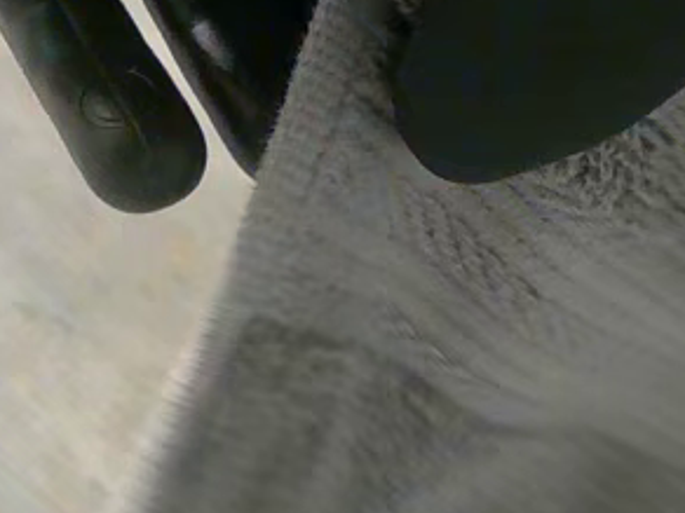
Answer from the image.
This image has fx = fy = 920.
1. Distance from camera to the surface at (43, 289): does it exceed 0.3m? Yes or no?
yes
2. depth of the surface at (146, 352)
In m, please. A rough figure will do.
0.64
3. Tell me the distance from the viewpoint to the surface at (22, 141). In m, please. A rough figure will do.
0.71
4. Range to the surface at (144, 401)? In m, please. A rough figure will do.
0.64
5. What's the range from the camera to the surface at (127, 219)? In m, please. A rough figure will do.
0.67
